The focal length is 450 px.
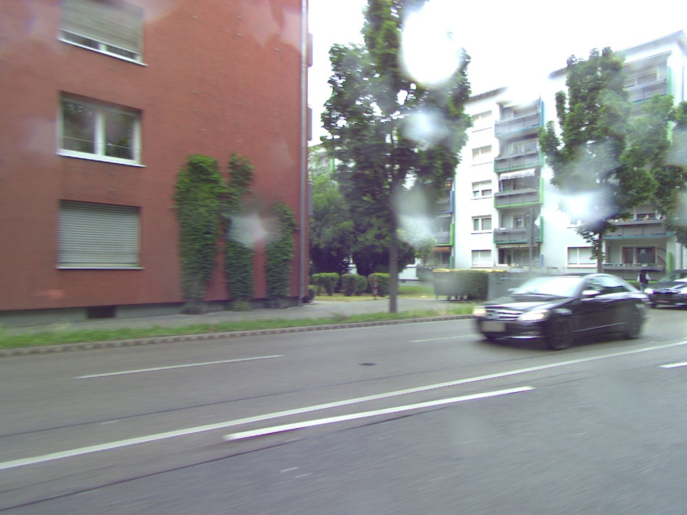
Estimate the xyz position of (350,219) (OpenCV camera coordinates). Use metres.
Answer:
(0.42, -2.11, 26.10)

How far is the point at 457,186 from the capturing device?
3870 centimetres

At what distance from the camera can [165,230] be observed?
42.8 feet

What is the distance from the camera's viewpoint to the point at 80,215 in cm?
1176

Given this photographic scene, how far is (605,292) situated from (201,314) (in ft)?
33.1

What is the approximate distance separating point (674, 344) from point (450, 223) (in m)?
31.2

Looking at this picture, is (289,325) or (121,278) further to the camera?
(121,278)

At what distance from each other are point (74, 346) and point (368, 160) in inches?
316

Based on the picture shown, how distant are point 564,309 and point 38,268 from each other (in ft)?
39.3

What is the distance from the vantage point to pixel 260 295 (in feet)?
50.5

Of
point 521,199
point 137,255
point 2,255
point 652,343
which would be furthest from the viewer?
point 521,199

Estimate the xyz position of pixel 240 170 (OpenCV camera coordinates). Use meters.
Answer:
(-3.39, -2.72, 14.71)

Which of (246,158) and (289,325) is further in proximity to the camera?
(246,158)

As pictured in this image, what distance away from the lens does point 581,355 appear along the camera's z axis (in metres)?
7.07

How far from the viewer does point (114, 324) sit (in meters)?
9.95

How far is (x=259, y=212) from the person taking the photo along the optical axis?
49.9ft

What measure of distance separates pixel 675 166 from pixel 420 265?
2035 cm

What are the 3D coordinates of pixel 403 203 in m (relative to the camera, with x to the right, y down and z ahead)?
(2.02, -1.77, 15.14)

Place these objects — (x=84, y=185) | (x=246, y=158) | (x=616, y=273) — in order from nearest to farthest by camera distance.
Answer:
(x=84, y=185)
(x=246, y=158)
(x=616, y=273)

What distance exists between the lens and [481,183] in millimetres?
37271

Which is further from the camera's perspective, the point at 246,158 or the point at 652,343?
the point at 246,158

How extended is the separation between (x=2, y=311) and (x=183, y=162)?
5816mm

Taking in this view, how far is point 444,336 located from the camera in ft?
30.7
